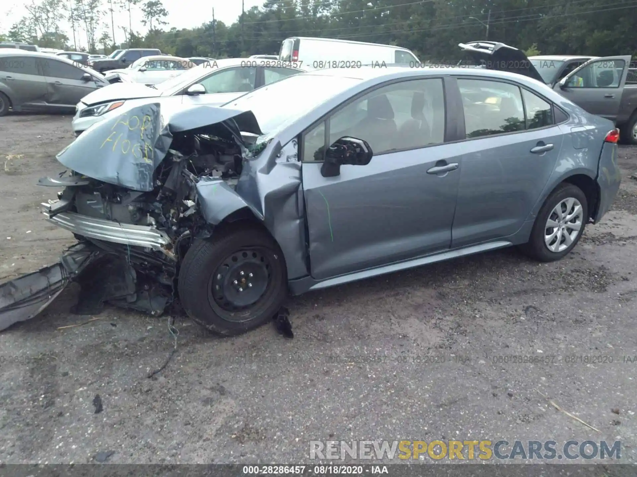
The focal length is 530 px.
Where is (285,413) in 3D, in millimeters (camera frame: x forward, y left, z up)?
(2922, 181, -965)

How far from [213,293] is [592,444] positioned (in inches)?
92.5

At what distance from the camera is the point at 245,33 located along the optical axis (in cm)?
7062

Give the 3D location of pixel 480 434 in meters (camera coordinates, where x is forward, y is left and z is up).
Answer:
(2.81, -0.86, -1.04)

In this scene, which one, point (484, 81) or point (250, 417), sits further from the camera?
point (484, 81)

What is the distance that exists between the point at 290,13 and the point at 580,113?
7110cm

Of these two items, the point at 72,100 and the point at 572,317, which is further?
the point at 72,100

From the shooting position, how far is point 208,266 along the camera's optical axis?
338cm

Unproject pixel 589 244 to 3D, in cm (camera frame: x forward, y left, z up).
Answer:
(552, -281, -6)

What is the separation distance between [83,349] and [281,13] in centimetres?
7361

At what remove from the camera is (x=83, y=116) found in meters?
8.06

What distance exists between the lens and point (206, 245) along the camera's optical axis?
133 inches

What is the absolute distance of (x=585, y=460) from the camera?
8.81 ft

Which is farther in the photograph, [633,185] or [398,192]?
[633,185]

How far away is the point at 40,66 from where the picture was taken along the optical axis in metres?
13.2

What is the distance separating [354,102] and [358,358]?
1.77 metres

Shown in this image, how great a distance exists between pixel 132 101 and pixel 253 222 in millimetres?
5030

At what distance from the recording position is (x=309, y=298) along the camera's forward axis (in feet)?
13.8

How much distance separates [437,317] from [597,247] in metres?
2.50

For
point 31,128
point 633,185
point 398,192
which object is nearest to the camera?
point 398,192

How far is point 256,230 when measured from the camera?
354 centimetres

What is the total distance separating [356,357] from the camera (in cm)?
345

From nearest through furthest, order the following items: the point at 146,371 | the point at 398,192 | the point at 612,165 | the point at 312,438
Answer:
the point at 312,438
the point at 146,371
the point at 398,192
the point at 612,165
